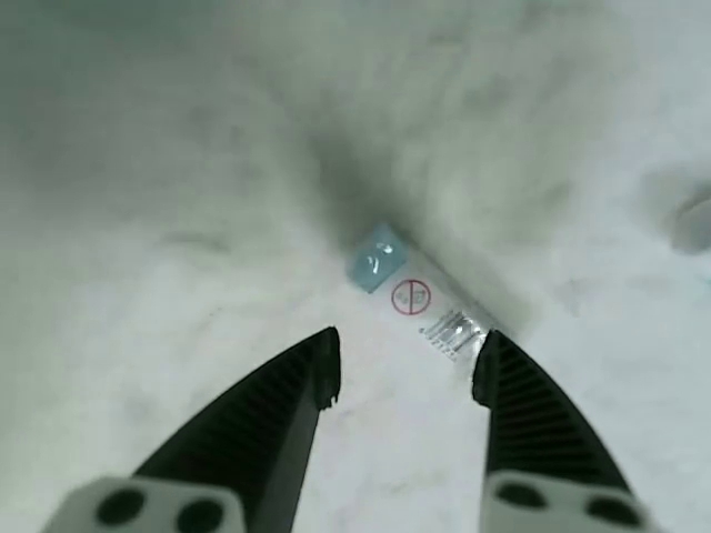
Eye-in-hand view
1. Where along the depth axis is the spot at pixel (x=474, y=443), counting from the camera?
0.177 metres.
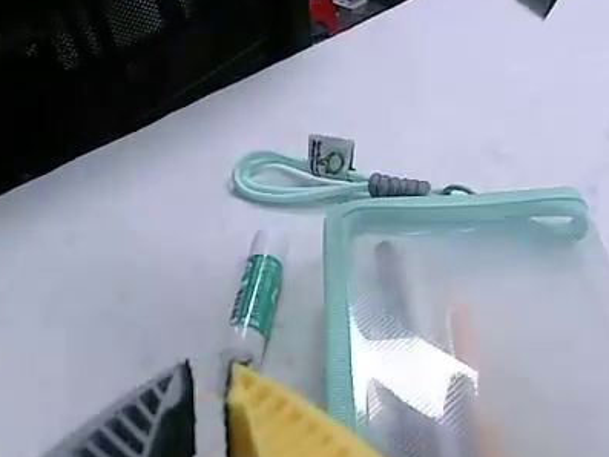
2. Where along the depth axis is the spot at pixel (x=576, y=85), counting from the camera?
0.461 metres.
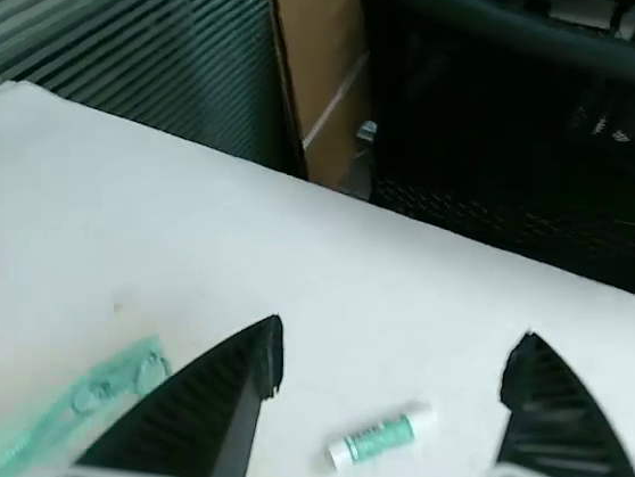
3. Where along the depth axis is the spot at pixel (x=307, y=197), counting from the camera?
0.562 metres.
